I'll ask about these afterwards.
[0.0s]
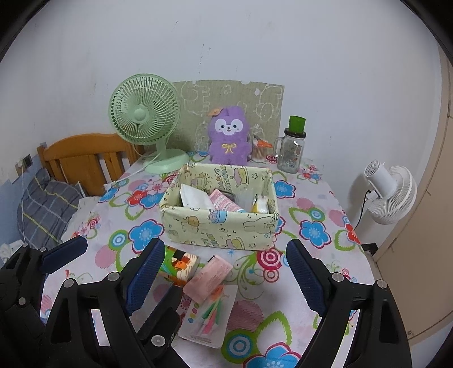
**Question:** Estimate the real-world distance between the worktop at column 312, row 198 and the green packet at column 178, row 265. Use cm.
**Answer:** 39.1 centimeters

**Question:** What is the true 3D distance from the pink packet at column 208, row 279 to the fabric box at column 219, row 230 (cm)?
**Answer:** 8.6 centimeters

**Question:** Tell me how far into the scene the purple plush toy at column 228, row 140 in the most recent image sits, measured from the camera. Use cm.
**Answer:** 53.8 centimeters

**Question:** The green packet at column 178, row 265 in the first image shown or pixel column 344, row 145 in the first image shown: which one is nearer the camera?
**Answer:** the green packet at column 178, row 265 in the first image shown

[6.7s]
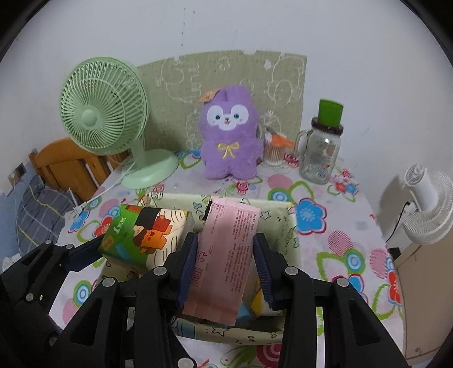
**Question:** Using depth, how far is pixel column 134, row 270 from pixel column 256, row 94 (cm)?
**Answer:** 44.0 centimeters

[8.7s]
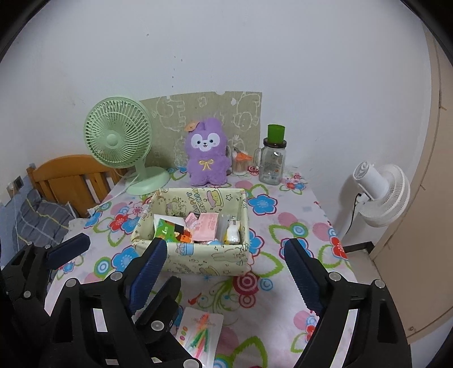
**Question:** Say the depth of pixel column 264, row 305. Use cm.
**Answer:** 25.4 centimeters

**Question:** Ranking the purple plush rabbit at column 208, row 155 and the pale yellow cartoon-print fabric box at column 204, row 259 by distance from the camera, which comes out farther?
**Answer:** the purple plush rabbit

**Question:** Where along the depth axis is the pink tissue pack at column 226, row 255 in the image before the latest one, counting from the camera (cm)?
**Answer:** 11.5 centimeters

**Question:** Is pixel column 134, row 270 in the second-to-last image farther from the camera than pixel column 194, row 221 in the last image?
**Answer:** no

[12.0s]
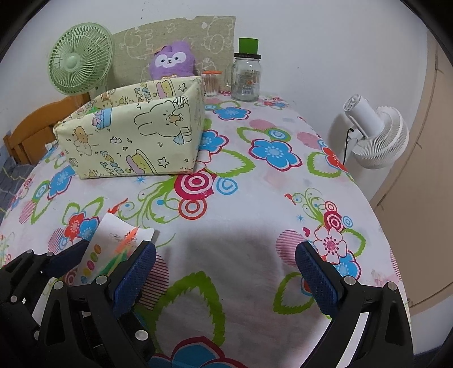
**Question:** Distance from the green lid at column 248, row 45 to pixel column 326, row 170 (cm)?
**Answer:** 36.9 centimeters

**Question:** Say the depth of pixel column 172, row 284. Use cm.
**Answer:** 12.4 centimeters

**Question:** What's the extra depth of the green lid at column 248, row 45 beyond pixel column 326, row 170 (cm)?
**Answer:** 9.4 centimeters

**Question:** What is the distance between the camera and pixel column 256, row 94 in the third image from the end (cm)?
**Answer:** 38.5 centimeters

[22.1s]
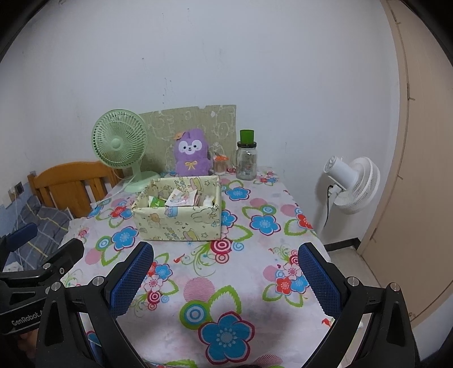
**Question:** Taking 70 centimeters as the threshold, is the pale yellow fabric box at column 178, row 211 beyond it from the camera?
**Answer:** no

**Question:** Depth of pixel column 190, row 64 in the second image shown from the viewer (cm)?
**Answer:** 34.6 centimeters

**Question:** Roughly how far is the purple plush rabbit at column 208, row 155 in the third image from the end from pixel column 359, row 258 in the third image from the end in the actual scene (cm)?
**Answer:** 139.2 centimeters

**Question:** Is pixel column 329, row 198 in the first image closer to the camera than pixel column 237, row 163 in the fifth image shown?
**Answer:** yes

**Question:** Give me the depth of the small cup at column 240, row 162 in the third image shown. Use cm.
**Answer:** 58.4 centimeters

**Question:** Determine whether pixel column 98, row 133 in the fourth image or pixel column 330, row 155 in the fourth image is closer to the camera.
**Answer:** pixel column 98, row 133 in the fourth image

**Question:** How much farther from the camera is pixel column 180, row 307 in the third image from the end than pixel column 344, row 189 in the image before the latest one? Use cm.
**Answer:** 5.0 centimeters

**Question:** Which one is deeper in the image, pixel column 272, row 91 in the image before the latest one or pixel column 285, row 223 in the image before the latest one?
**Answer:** pixel column 272, row 91 in the image before the latest one

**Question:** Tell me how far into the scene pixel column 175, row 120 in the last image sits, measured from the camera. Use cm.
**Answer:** 67.9 centimeters

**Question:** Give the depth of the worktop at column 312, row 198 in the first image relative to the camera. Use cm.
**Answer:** 45.6 centimeters

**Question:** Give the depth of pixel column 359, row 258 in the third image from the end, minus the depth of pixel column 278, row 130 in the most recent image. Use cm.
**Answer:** 30.6 centimeters

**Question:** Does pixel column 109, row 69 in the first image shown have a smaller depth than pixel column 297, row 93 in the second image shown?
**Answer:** no

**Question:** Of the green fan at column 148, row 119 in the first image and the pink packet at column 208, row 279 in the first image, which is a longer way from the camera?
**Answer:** the green fan

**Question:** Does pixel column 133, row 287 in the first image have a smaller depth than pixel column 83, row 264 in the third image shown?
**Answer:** yes

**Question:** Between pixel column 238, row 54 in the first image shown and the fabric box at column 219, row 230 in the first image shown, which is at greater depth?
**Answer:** pixel column 238, row 54 in the first image shown

